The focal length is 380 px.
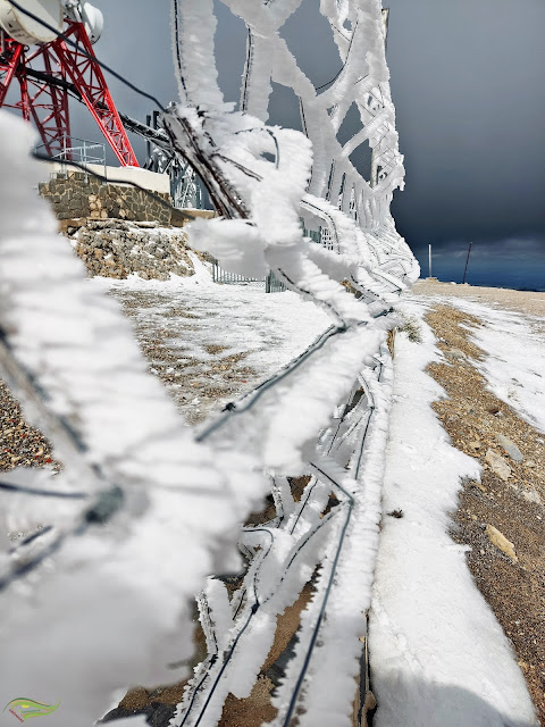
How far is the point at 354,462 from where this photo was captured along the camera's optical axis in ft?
4.40

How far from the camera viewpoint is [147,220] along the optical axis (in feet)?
37.8

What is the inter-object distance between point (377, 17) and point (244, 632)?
8.53 ft

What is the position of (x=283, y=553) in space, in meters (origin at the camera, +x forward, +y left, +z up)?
(1.28, -0.04, -0.64)

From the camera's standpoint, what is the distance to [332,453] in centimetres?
167

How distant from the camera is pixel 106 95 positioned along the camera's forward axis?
46.5 ft

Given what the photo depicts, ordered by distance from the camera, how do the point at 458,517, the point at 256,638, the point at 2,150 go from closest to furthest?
1. the point at 2,150
2. the point at 256,638
3. the point at 458,517

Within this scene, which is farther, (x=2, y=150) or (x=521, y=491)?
(x=521, y=491)

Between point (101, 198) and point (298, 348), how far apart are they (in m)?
9.04

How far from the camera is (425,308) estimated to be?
9.12 metres

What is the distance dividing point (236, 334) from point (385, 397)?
10.6 ft

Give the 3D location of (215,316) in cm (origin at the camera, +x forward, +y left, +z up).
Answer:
(609, 92, 75)

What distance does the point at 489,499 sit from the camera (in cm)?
261

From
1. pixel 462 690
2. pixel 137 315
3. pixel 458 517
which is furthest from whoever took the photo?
pixel 137 315

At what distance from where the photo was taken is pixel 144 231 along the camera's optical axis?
10.7m

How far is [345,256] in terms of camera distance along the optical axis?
120cm

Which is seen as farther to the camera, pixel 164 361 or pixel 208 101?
pixel 164 361

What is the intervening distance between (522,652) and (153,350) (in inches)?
148

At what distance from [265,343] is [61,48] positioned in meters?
16.0

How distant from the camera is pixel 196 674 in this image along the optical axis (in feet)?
3.98

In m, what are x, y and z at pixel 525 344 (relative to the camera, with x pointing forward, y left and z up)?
(8.17, -5.43, 0.40)

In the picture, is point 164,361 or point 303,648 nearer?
point 303,648

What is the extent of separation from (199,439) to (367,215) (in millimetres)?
3447
